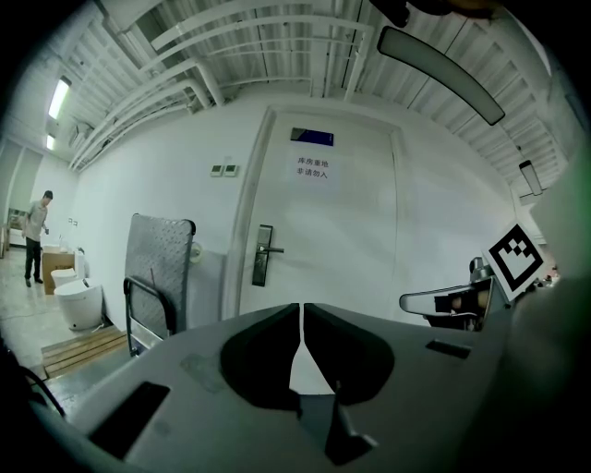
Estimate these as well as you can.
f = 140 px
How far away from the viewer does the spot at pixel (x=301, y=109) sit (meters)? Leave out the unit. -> 0.83
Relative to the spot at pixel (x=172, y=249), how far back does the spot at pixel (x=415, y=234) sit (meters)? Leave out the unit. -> 0.17
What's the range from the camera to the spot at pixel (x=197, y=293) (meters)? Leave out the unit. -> 0.72
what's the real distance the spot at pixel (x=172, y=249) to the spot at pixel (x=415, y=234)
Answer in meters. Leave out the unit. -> 1.40
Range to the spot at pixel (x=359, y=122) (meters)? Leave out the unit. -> 0.83
